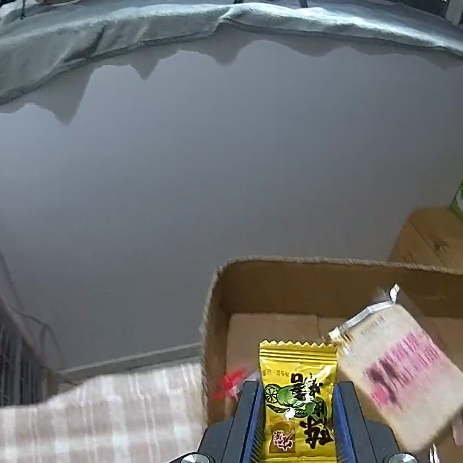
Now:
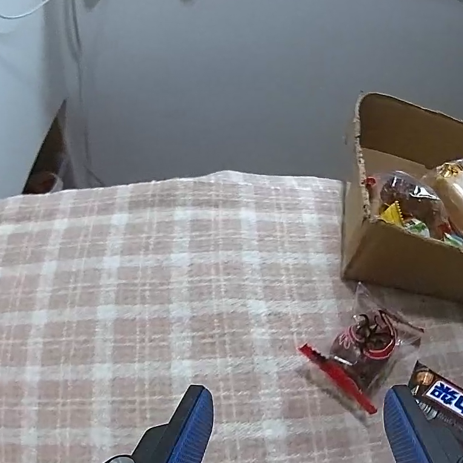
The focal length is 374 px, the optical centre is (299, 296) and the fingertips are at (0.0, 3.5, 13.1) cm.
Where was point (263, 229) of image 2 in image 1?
[136, 455]
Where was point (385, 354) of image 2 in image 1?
out of view
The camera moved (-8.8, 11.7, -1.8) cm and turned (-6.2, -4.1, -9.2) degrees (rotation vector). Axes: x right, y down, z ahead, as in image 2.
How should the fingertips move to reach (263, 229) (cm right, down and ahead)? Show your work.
Same point in image 1: (136, 455)
Lens distortion: too large to triangulate
Depth ~ 26.6 cm
Right of the camera = (x - centre x) * depth / focal length = (263 - 299) * 26.6 / 374 = -2.6 cm
Down from the camera = (y - centre y) * depth / focal length = (229 - 296) * 26.6 / 374 = -4.8 cm
From the fingertips = (right, down, depth) - fingertips = (-2.6, -4.8, 26.6) - (0.0, 3.5, 13.1) = (-2.6, -8.3, 13.5) cm
Is that point where the fingertips would close? no
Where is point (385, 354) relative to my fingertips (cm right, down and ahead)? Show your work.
Same point in image 1: out of view, so can't triangulate
Depth ~ 20.3 cm
Right of the camera = (x - centre x) * depth / focal length = (385 - 299) * 20.3 / 374 = 4.7 cm
Down from the camera = (y - centre y) * depth / focal length = (354 - 296) * 20.3 / 374 = 3.1 cm
From the fingertips = (right, down, depth) - fingertips = (4.7, 3.1, 20.3) - (0.0, 3.5, 13.1) = (4.7, -0.4, 7.2) cm
Is that point where the fingertips would close? no
